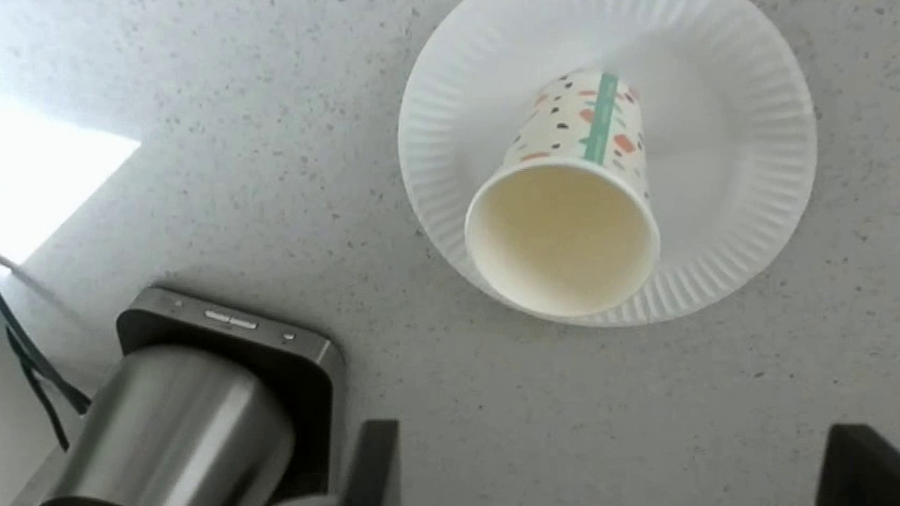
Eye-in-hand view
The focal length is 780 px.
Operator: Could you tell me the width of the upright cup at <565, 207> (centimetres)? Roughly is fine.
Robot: 8 centimetres
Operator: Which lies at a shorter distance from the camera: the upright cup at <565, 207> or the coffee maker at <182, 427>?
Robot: the upright cup
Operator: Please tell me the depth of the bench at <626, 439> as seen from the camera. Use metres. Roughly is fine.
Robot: 0.58 metres
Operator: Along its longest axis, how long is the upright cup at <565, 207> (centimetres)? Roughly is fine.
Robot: 12 centimetres
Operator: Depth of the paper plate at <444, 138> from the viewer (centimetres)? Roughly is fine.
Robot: 43 centimetres
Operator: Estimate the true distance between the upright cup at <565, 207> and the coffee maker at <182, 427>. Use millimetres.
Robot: 322 millimetres
